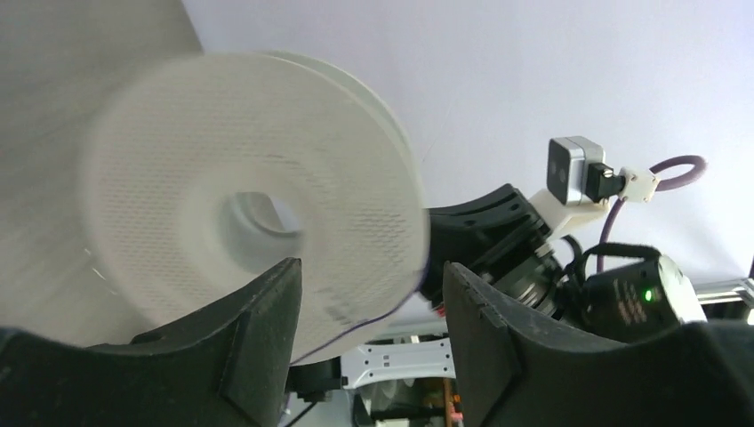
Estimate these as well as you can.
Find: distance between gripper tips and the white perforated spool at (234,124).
4.4 in
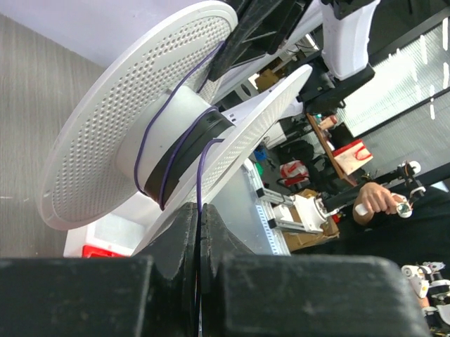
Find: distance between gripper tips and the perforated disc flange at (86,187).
3.4 in
